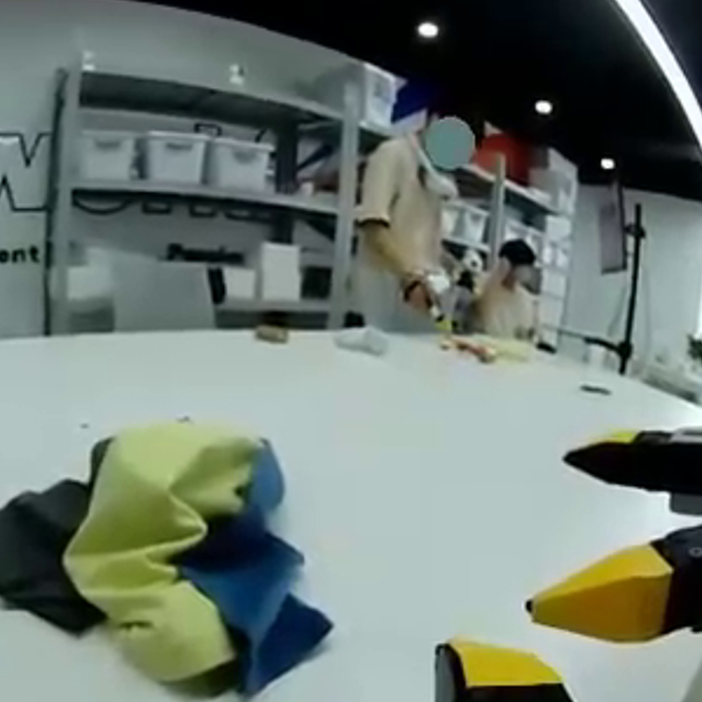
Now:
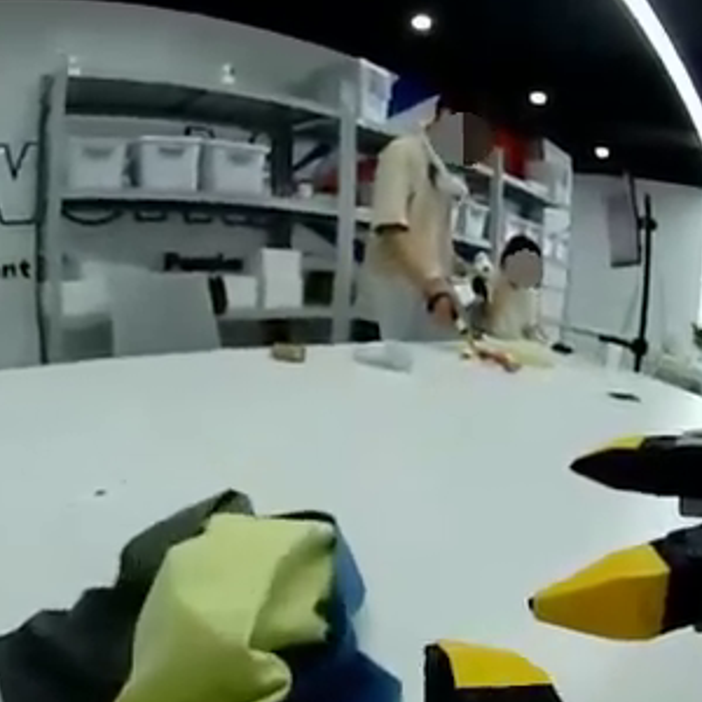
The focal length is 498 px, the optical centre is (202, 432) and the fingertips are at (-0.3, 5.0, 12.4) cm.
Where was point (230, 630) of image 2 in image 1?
[155, 480]
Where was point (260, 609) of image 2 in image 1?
[183, 473]
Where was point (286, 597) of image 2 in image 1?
[210, 479]
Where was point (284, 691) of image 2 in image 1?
[199, 536]
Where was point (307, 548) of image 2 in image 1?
[232, 448]
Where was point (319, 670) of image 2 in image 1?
[231, 531]
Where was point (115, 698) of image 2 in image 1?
[71, 539]
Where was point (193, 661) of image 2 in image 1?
[128, 507]
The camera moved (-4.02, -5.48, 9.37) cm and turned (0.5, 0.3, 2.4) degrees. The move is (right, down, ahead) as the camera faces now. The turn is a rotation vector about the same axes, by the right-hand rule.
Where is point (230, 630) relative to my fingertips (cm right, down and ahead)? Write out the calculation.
In image 1: (155, 480)
Lens distortion: too large to triangulate
Depth by eye ≈ 20.8 cm
Right of the camera ≈ 1.2 cm
Down from the camera ≈ 8.8 cm
Offset = (right, down, depth) - fingertips = (1.2, 8.8, 20.8) - (-0.3, 5.0, 12.4) = (1.5, 3.8, 8.4) cm
Between the fingers? no
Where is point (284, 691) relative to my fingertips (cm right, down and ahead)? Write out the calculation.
In image 1: (199, 536)
Lens distortion: too large to triangulate
Depth by eye ≈ 21.2 cm
Right of the camera ≈ 3.9 cm
Down from the camera ≈ 12.3 cm
Offset = (right, down, depth) - fingertips = (3.9, 12.3, 21.2) - (-0.3, 5.0, 12.4) = (4.2, 7.3, 8.8) cm
Between the fingers? no
